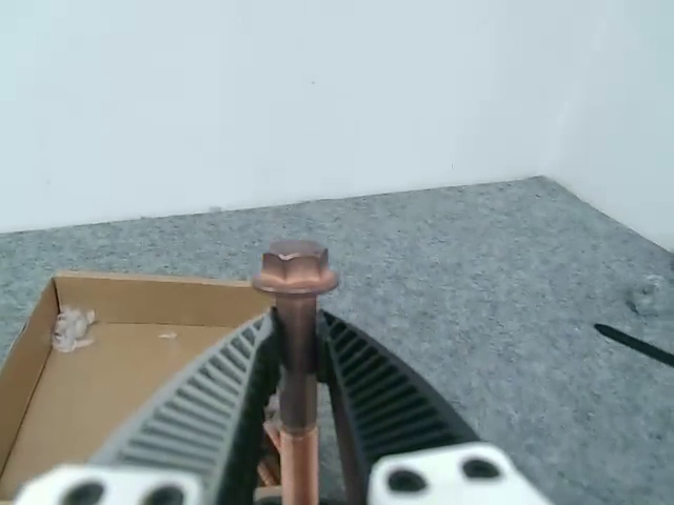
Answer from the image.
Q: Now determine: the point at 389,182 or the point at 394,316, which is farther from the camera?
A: The point at 389,182, it's more distant.
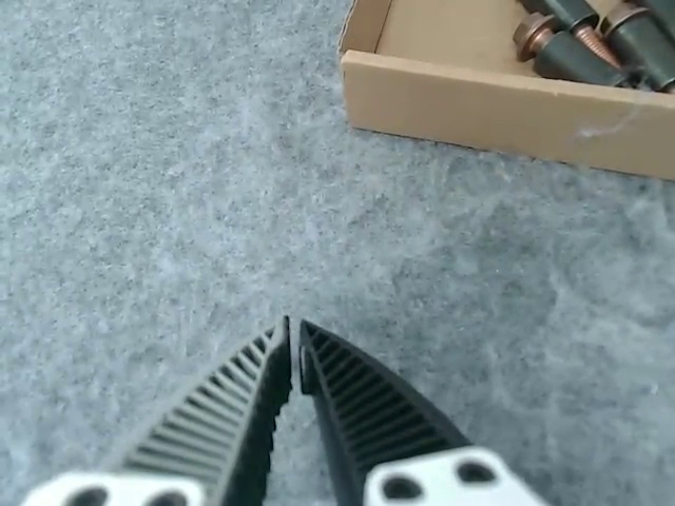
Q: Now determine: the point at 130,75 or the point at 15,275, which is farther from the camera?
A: The point at 130,75, it's more distant.
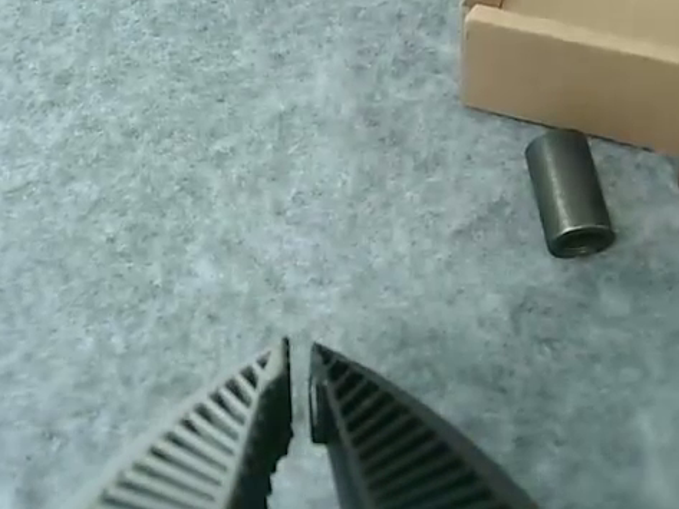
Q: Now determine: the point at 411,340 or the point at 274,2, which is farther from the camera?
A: The point at 274,2, it's more distant.
